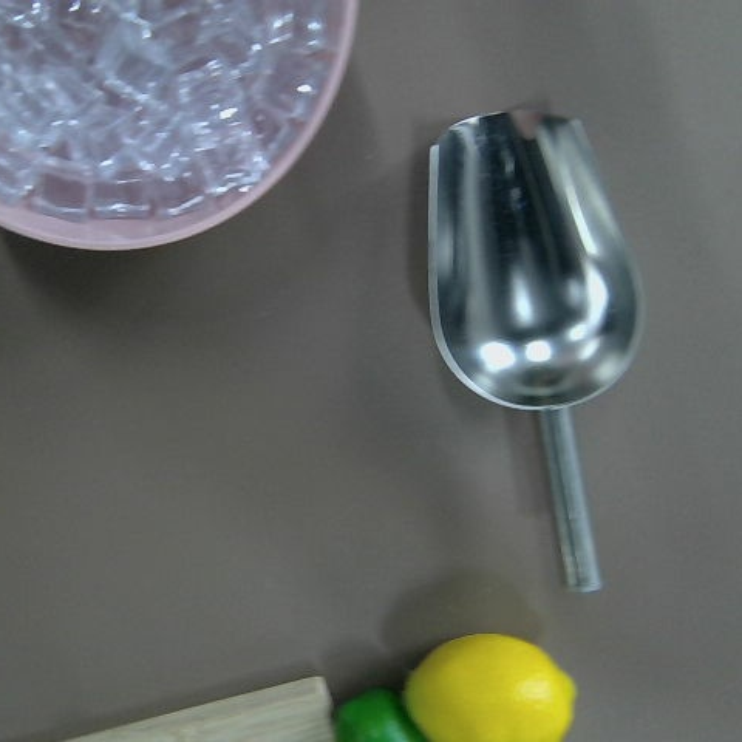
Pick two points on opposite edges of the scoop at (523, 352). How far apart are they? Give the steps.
True span ≈ 9.6 cm
Opposite edges: (442, 355), (634, 348)
Span in the image = sqrt((634 - 442)^2 + (355 - 348)^2) = 192 px
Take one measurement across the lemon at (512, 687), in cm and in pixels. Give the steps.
True span ≈ 9.0 cm
Opposite edges: (405, 687), (574, 687)
Span in the image = 574 - 405 = 169 px
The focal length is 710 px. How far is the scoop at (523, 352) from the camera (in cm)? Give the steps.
Depth = focal length * true span / span in the image = 710 * 9.6 / 192 = 35.5 cm
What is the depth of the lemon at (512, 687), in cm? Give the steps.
Depth = focal length * true span / span in the image = 710 * 9.0 / 169 = 37.8 cm
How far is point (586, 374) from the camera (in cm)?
35.9
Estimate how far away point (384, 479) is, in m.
0.409
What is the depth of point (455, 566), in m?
0.418
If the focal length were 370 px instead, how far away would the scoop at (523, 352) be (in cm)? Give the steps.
Depth = focal length * true span / span in the image = 370 * 9.6 / 192 = 18.5 cm
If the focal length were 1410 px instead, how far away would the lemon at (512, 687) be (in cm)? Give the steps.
Depth = focal length * true span / span in the image = 1410 * 9.0 / 169 = 75.1 cm
